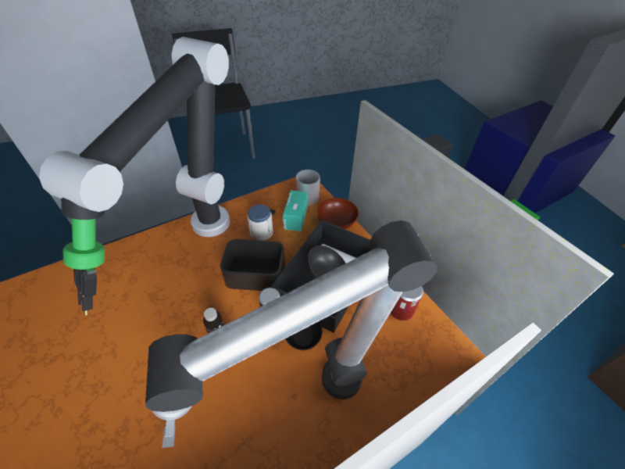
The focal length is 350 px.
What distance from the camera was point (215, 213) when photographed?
1.152 meters

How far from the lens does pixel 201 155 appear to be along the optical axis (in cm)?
101.0

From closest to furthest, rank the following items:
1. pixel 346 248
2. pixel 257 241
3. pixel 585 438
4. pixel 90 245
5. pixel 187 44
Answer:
pixel 90 245 → pixel 187 44 → pixel 257 241 → pixel 346 248 → pixel 585 438

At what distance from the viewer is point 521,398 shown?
1.658 m

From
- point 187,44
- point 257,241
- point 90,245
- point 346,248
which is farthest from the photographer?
point 346,248

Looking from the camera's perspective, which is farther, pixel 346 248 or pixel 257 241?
pixel 346 248

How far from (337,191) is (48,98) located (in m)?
1.760

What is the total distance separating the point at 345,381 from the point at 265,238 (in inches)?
21.75

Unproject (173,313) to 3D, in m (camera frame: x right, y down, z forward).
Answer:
(-0.392, 0.221, 0.985)

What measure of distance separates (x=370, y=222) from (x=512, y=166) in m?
1.373

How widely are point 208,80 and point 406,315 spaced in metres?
0.812

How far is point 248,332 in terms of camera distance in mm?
487

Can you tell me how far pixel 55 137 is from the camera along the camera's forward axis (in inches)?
67.63

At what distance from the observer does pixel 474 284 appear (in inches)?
46.64

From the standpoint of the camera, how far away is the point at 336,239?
115.9 cm

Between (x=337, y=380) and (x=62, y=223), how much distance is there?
239.4 cm

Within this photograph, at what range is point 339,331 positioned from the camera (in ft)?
3.145

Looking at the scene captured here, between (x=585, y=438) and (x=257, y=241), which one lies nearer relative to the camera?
(x=257, y=241)

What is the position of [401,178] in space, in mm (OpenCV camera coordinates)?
(331, -209, 1309)

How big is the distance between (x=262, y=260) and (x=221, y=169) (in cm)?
187.1

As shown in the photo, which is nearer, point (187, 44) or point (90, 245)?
point (90, 245)

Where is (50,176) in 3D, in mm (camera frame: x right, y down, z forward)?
(-503, -112, 673)

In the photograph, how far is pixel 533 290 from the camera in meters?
0.991
